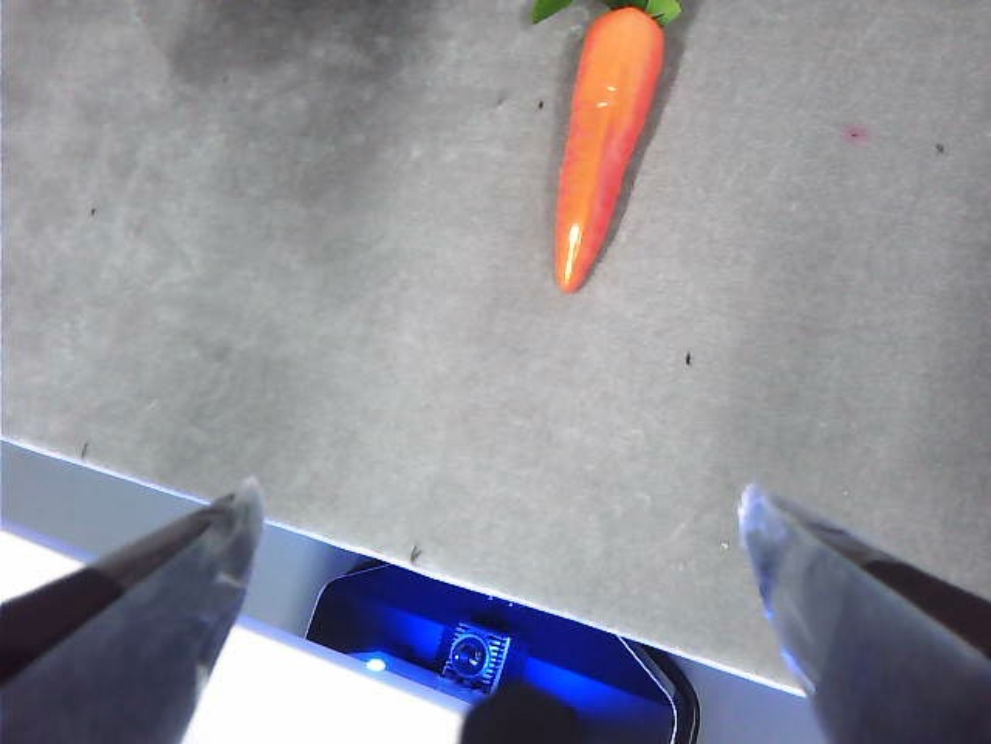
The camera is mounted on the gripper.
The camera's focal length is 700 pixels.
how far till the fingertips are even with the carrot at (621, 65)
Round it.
10 in.
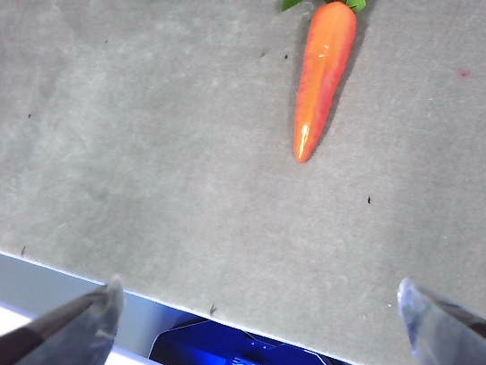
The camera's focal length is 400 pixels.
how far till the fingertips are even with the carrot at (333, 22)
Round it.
10 in.
